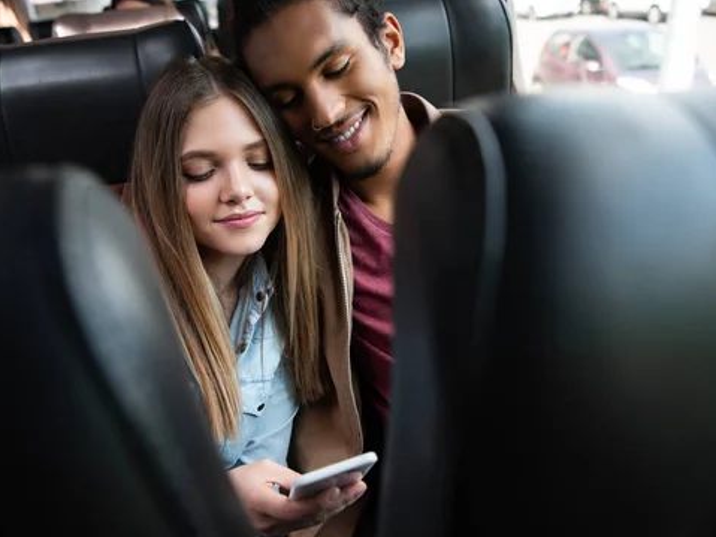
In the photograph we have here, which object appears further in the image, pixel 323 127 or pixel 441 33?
pixel 441 33

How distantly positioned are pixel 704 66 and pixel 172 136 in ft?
6.15

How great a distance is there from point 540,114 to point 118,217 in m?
0.22

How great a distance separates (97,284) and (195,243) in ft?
1.86

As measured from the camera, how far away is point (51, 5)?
465 centimetres

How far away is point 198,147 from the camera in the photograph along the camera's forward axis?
0.84m

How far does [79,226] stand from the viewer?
0.97 feet

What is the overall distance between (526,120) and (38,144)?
3.74ft

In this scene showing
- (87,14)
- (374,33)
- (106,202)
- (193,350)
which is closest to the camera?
(106,202)

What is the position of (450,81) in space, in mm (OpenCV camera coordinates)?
(218, -441, 1613)

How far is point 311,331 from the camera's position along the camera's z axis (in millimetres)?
945

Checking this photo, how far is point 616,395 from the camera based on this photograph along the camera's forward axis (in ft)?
1.14

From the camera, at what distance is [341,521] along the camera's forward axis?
95cm

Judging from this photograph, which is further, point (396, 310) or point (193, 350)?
point (193, 350)

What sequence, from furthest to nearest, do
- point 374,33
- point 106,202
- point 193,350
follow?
point 374,33 > point 193,350 > point 106,202

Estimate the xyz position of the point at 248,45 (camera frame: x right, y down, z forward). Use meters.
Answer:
(-0.16, -0.33, 0.99)

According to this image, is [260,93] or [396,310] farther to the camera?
[260,93]

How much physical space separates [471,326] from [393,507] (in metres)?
0.15

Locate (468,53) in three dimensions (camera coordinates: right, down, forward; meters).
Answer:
(0.26, -0.50, 1.59)

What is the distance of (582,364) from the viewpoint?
34cm

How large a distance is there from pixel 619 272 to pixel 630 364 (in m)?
0.05

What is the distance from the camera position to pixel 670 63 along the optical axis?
7.08 feet

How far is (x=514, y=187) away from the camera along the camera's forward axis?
0.33m
